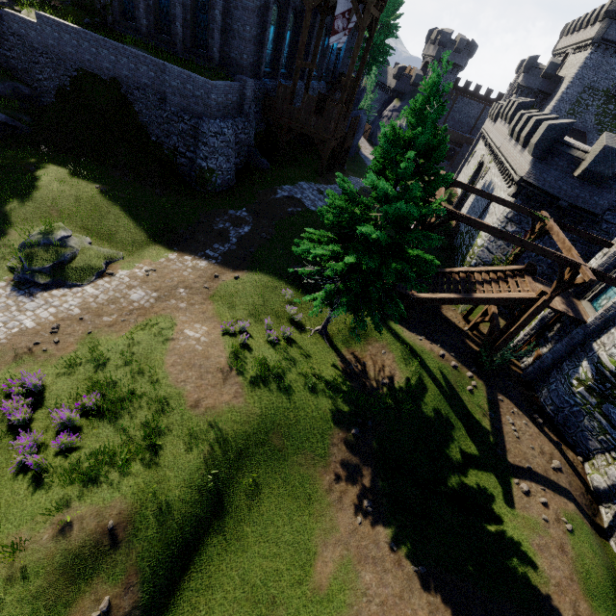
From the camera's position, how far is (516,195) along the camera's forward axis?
21.2m

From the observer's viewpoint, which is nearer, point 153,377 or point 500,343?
point 153,377

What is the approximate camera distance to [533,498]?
12.0m

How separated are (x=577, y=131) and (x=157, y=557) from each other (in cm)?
6065

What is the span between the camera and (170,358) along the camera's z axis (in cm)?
1226

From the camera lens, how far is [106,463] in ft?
29.0

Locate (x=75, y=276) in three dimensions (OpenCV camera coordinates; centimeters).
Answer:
(-1113, -150, 1474)

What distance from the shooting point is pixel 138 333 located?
13312 mm

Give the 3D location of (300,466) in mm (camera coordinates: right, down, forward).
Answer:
(-259, 5671, 11031)

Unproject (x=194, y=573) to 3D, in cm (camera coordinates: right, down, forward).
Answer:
(-308, 722, 838)

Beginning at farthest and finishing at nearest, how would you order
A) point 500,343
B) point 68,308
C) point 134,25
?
point 134,25
point 500,343
point 68,308

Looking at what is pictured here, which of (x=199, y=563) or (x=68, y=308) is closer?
(x=199, y=563)

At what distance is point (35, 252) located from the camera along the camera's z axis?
1433 centimetres

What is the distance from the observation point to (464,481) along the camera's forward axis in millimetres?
12398

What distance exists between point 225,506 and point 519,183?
81.2 ft

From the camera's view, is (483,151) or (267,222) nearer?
(267,222)

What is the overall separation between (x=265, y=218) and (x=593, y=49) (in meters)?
48.6

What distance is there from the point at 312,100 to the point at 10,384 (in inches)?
953

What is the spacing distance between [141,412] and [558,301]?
19459 millimetres

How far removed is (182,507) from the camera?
8.82m

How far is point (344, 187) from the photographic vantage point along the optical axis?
32.6ft

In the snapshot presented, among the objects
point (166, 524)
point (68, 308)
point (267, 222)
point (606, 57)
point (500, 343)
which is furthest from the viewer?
point (606, 57)

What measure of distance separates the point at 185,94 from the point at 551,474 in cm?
2794
